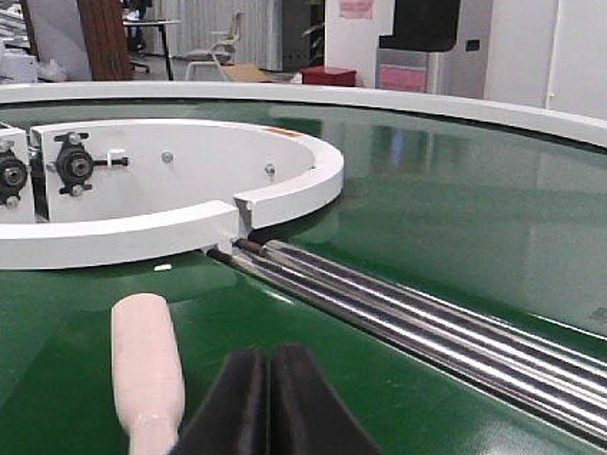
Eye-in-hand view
1. hey which is further back, the point at <100, 377> or the point at <546, 115>
The point at <546, 115> is further.
2. So is the point at <331, 427> further from the camera than 0.05 m, would you say?
Yep.
3. Report the depth value at the point at <231, 236>. Answer in m.
0.729 m, roughly.
